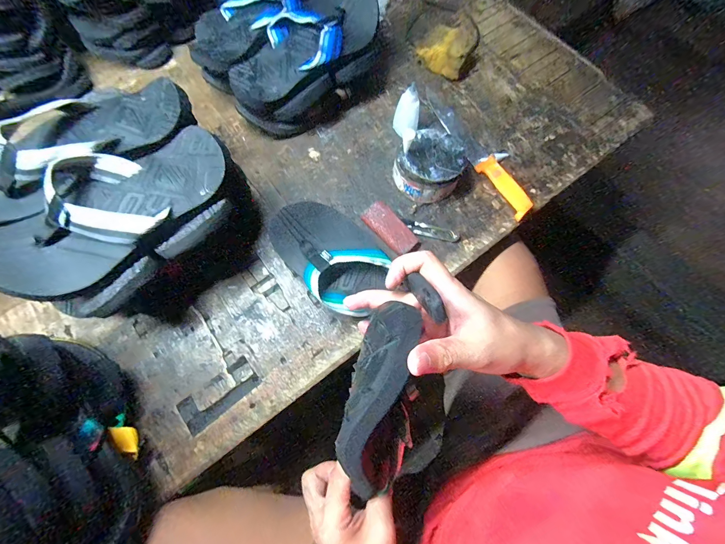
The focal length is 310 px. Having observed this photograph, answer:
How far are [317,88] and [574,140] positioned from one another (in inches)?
17.72

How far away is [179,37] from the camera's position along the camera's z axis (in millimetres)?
590

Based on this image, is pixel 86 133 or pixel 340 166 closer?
pixel 86 133

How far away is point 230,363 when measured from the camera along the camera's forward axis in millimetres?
418

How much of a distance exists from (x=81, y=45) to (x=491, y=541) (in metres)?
0.920

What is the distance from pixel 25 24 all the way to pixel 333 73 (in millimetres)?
495

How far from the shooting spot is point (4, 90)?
517mm

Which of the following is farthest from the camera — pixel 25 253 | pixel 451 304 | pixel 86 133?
pixel 86 133

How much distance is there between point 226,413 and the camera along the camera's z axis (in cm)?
40.4

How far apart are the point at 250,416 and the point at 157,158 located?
33.7 cm

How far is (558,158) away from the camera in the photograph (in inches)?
21.06

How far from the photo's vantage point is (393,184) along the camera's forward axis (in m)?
0.511

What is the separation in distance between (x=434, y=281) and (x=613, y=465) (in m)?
0.223

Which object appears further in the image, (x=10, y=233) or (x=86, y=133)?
(x=86, y=133)

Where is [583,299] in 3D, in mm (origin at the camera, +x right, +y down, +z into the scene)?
(374, 46, 527)

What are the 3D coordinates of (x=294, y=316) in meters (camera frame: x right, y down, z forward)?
(-0.097, 0.063, 0.441)

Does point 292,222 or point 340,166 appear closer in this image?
point 292,222

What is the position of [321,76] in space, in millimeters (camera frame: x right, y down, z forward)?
(-64, -303, 483)

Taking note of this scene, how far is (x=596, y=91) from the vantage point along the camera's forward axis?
0.568 meters

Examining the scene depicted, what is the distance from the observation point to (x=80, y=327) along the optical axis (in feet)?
1.414

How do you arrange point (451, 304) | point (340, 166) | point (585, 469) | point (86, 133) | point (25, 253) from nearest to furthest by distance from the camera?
point (451, 304), point (585, 469), point (25, 253), point (86, 133), point (340, 166)

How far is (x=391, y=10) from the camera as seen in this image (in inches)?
26.23

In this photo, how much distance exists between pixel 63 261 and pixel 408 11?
2.512 ft
